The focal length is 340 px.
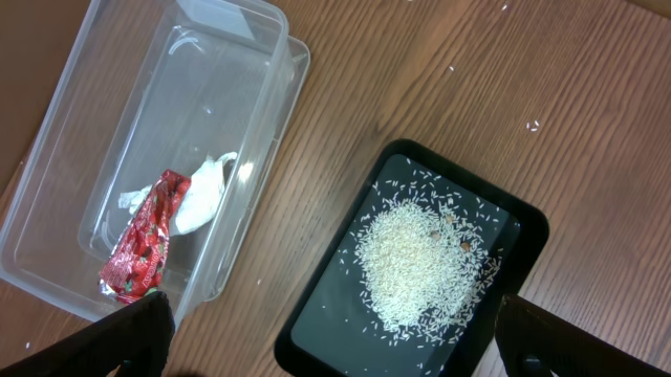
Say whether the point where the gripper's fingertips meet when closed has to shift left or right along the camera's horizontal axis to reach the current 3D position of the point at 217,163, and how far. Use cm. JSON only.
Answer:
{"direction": "left", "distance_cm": 12.3}

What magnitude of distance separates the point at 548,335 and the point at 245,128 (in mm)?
369

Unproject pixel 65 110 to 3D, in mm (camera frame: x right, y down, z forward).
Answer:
(-254, -73, 319)

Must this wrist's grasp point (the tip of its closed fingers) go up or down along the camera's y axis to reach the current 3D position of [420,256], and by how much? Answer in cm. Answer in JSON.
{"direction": "down", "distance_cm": 4.2}

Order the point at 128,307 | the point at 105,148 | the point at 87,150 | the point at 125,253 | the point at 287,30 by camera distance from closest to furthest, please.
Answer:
the point at 128,307, the point at 287,30, the point at 125,253, the point at 87,150, the point at 105,148

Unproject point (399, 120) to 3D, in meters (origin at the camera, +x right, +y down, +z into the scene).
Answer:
(0.077, -0.075, 0.388)

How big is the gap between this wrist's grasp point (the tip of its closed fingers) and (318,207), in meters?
0.30

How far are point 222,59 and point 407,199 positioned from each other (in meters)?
0.27

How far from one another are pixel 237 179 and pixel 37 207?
194mm

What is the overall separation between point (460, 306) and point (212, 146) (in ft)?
1.10

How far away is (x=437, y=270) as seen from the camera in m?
0.38

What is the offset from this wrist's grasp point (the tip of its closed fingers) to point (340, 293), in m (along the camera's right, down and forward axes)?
(0.009, 0.086, 0.288)

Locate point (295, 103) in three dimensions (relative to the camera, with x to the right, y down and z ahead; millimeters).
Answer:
(-44, -98, 397)

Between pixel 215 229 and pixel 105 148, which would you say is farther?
pixel 105 148

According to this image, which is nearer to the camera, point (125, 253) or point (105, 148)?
point (125, 253)

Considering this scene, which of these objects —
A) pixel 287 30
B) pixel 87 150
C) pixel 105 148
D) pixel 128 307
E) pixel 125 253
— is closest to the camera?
pixel 128 307

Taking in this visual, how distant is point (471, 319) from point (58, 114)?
465mm

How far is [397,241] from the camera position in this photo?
380mm

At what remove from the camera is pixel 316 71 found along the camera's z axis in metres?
0.40

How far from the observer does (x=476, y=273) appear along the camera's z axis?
1.224 ft

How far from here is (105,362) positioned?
6.9 centimetres

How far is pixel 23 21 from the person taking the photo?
0.36 metres

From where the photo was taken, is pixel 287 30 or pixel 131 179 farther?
pixel 131 179

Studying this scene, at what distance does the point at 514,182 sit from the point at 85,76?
45.7 centimetres

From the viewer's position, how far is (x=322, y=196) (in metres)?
0.39

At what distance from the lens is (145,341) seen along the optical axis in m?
0.08

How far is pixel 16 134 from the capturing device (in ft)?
1.31
